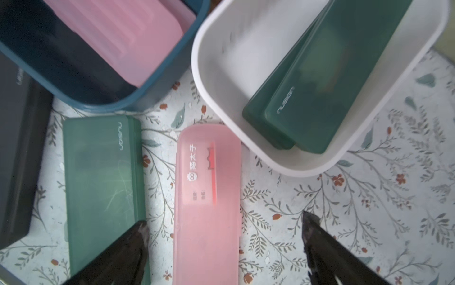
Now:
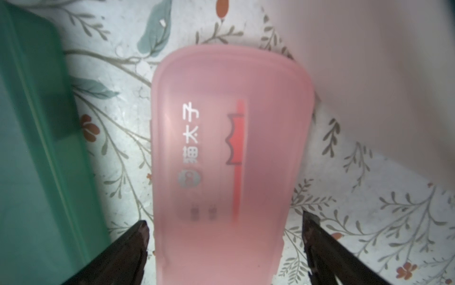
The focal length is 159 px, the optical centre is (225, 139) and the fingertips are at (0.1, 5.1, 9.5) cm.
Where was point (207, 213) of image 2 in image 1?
[200, 195]
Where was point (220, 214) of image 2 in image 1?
[206, 195]
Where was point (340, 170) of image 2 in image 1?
[268, 174]
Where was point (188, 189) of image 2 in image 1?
[192, 182]
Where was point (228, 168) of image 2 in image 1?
[209, 171]
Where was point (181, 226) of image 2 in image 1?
[188, 204]
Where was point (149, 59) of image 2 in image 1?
[175, 130]
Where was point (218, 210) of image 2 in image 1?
[205, 193]
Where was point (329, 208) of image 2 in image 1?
[268, 197]
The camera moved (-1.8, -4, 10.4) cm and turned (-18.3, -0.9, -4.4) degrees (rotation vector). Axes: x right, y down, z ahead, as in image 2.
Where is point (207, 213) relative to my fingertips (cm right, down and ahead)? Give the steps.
Same point in image 1: (200, 195)
Lens distortion: small
Without the rotation = (200, 195) rotated by (18.3, 0.9, 4.4) degrees = (202, 140)
Shift in y = 140 - 213 = -73 px
Pixels from centre = 140 - 139 = 1 px
Depth = (focal length * move down - pixels from centre * move ahead) / shift = (159 * (-4) - 1 * 10.4) / (-73) = (-636 - 10.4) / (-73) = -646.4 / (-73) = 8.9 cm
Right of the camera: about -1.0 cm
Down from the camera: about 3.8 cm
Offset = (right, down, depth) - fingertips = (-1.0, 3.8, 8.9) - (0.1, 5.1, 9.5) = (-1.1, -1.3, -0.6) cm
Would the fingertips close on that exact spot? maybe
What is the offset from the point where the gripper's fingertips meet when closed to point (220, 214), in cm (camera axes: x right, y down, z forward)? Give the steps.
Same point in image 1: (206, 195)
Lens distortion: small
Without the rotation = (206, 195) rotated by (18.3, 0.9, 4.4) degrees = (207, 141)
Shift in y = 141 - 214 = -73 px
Pixels from centre = 141 - 139 = 2 px
Depth = (focal length * move down - pixels from centre * move ahead) / shift = (159 * (-4) - 2 * 10.4) / (-73) = (-636 - 20.8) / (-73) = -656.8 / (-73) = 9.0 cm
Right of the camera: about -0.3 cm
Down from the camera: about 3.9 cm
Offset = (right, down, depth) - fingertips = (-0.3, 3.9, 9.0) - (0.1, 5.1, 9.5) = (-0.4, -1.2, -0.5) cm
Would the fingertips close on that exact spot? maybe
